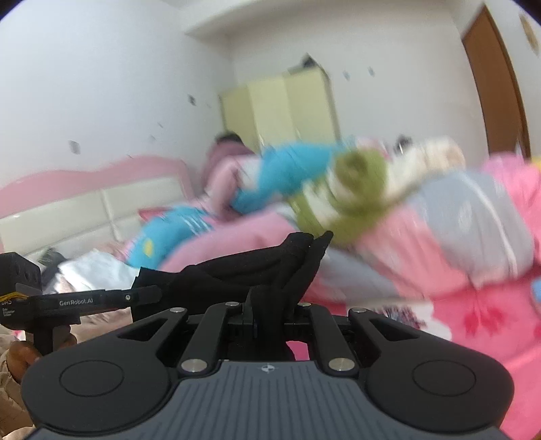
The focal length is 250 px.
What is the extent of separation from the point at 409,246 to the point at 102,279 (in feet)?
2.560

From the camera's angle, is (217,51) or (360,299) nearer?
(360,299)

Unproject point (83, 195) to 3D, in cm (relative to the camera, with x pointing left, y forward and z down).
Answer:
(94.5, 103.4, -19.6)

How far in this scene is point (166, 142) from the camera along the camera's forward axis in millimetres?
1635

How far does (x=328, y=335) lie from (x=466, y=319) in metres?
0.482

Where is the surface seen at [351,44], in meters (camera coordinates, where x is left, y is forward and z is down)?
(-0.846, 1.936, -1.905)

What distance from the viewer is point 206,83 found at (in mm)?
2040

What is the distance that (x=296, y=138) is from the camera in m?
2.139

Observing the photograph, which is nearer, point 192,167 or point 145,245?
point 145,245

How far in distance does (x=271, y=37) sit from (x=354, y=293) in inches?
112.26

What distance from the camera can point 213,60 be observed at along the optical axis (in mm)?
2111

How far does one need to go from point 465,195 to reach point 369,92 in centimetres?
219.8

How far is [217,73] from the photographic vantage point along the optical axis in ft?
7.151

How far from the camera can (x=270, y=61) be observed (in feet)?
7.552

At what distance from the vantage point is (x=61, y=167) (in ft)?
3.132

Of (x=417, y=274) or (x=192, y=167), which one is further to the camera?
(x=192, y=167)

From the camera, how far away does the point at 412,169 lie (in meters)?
0.480

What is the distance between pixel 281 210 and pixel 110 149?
124.1cm

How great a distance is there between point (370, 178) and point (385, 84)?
88.78 inches

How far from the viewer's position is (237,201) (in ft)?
2.454

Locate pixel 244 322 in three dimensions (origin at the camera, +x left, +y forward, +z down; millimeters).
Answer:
(9, 91, 33)

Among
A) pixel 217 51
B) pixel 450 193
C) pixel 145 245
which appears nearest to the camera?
pixel 450 193

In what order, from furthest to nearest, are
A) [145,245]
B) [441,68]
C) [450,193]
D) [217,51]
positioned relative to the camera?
[217,51] → [441,68] → [145,245] → [450,193]
